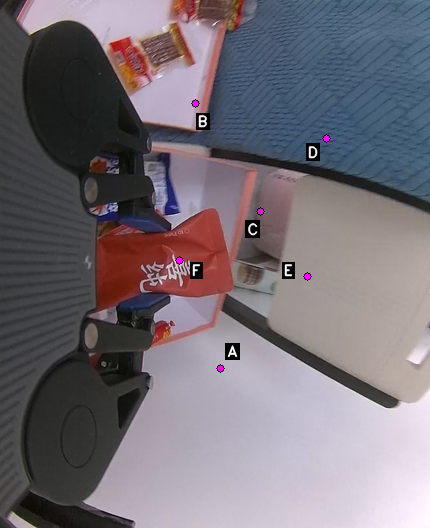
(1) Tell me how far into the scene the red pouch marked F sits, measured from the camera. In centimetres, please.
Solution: around 14.0 centimetres
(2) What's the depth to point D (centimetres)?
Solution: around 26.2 centimetres
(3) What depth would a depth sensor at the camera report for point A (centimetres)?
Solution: around 60.4 centimetres
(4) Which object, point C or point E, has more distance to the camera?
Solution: point C
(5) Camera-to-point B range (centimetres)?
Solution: around 36.2 centimetres
